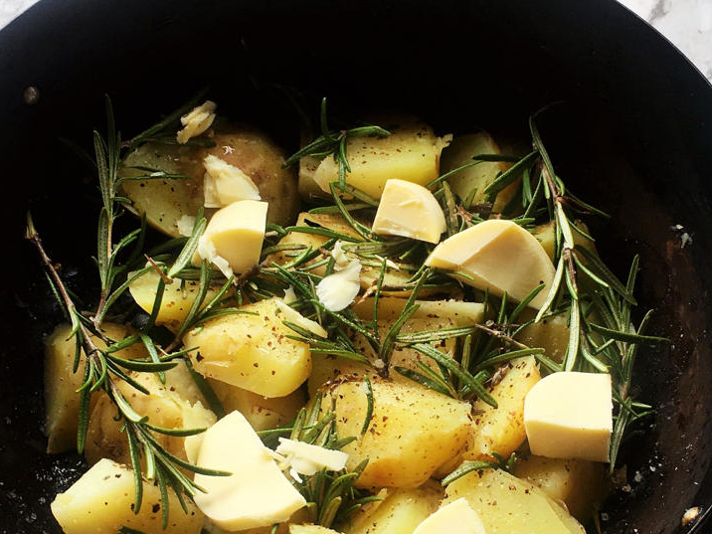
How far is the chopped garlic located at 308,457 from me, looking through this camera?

443 mm

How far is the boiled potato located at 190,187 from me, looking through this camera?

504 mm

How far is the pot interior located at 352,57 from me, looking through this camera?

520 mm

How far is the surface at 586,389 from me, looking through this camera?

448 mm

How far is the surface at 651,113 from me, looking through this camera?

486 mm

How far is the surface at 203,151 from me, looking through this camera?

507 mm

